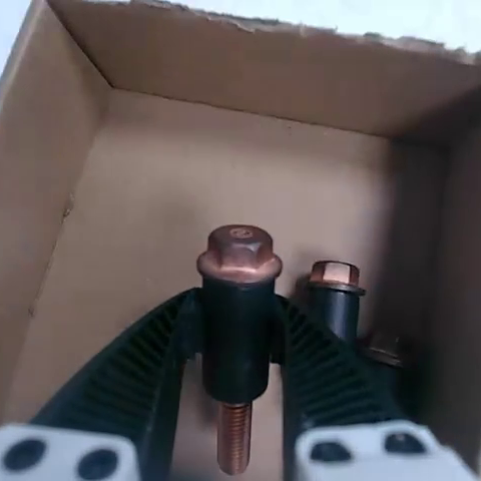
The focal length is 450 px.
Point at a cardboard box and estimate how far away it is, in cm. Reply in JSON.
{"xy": [148, 124], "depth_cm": 20.1}
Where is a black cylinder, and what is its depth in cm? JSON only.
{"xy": [237, 310], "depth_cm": 11.9}
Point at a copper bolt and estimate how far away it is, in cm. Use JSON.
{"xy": [235, 416], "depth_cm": 13.3}
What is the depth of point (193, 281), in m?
0.180
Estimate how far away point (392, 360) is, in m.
0.159
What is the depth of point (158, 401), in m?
0.088
